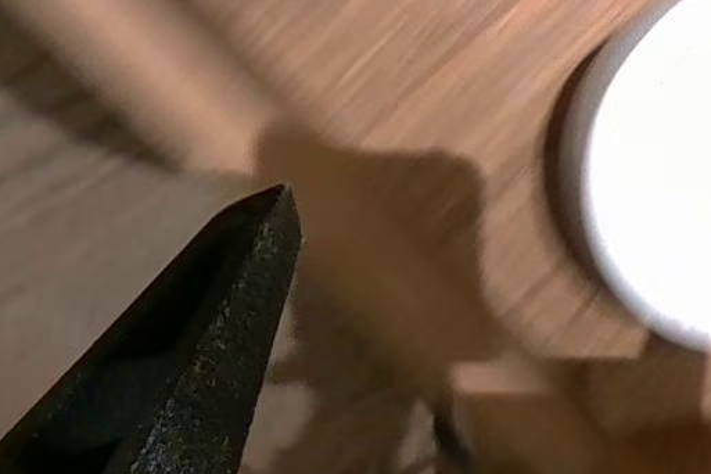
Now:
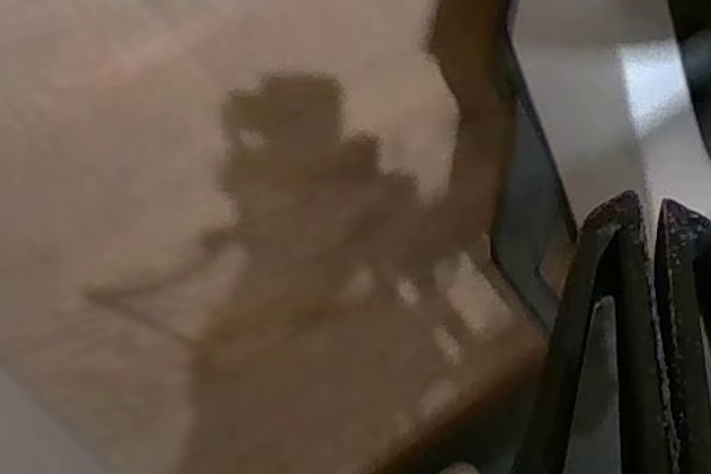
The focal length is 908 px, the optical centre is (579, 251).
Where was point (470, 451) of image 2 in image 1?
out of view
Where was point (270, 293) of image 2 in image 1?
out of view
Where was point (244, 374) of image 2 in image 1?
out of view
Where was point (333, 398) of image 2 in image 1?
out of view
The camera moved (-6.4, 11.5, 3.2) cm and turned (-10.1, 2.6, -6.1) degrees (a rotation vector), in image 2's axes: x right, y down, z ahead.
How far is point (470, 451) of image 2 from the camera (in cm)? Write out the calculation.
Match in image 1: out of view, so can't triangulate
Depth by eye ≈ 27.6 cm
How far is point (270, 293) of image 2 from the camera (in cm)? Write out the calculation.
Match in image 1: out of view, so can't triangulate
Depth by eye ≈ 81.1 cm
